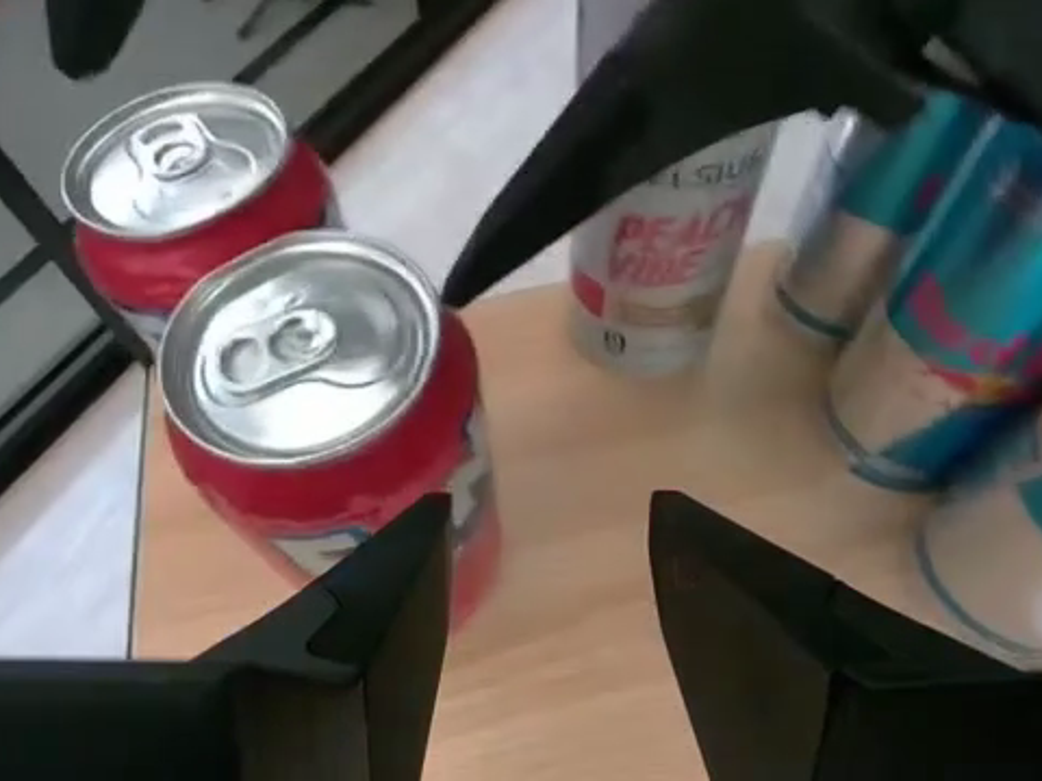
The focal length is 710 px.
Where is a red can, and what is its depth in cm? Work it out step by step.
Location: (318, 372)
Opposite edges: (177, 456), (480, 413)
Apparent size = √((480 - 177)² + (456 - 413)²) = 306 px
True size ≈ 5.6 cm
Depth = focal length × true size / apparent size = 710 × 5.6 / 306 = 13.0 cm
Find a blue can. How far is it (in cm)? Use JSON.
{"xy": [1032, 261], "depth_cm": 14.8}
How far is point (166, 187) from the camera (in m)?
0.164
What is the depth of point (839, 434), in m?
0.235
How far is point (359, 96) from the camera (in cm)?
42.9
